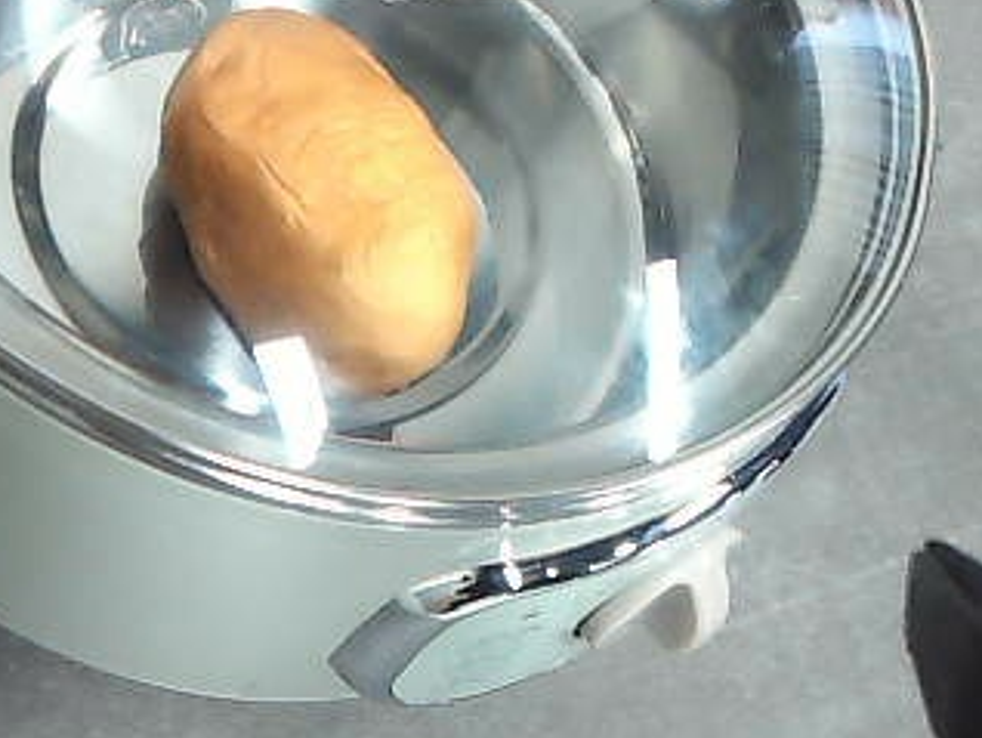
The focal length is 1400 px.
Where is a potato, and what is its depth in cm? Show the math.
Pixel: (325, 205)
Edges: (203, 44), (435, 363)
Size in the image = √((435 − 203)² + (363 − 44)²) = 394 px
Physical size ≈ 8.6 cm
Depth = focal length × physical size ÷ size in the image = 1400 × 8.6 ÷ 394 = 30.6 cm
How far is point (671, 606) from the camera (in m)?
0.283
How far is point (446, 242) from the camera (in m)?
0.302
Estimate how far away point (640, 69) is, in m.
0.384
